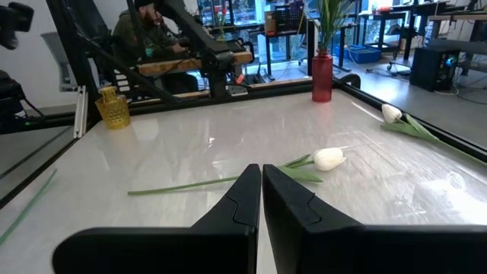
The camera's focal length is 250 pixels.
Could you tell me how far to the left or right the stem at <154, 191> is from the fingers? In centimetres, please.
14.6 left

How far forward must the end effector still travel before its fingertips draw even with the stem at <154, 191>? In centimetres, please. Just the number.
22.5

